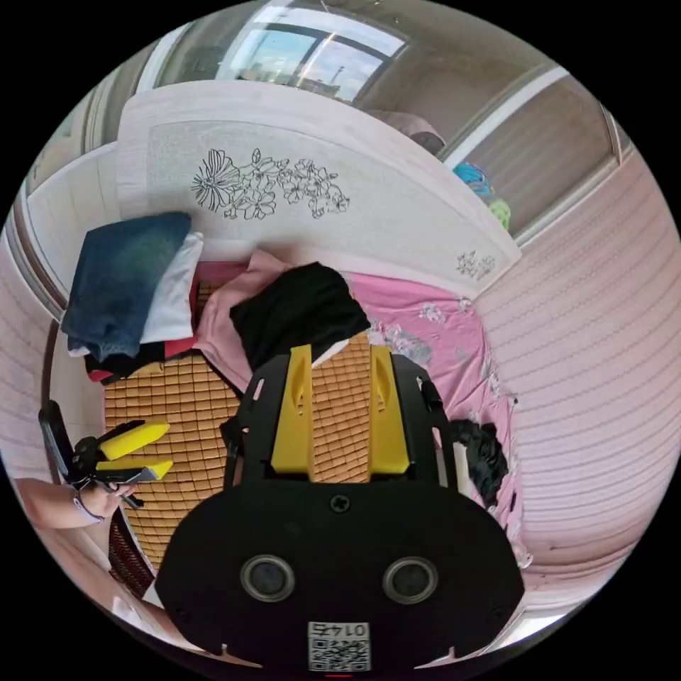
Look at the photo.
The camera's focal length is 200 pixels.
how far apart the spot at pixel (316, 338) and the spot at pixel (300, 285)
Report lengths in inches.
Approx. 4.2 in.
What distance is the spot at pixel (316, 338) from the camera at? Report lengths in inches.
Approx. 14.7 in.
Compute the depth of the spot at pixel (300, 285) in camera coordinates. Report lengths in inches.
Approx. 14.4 in.
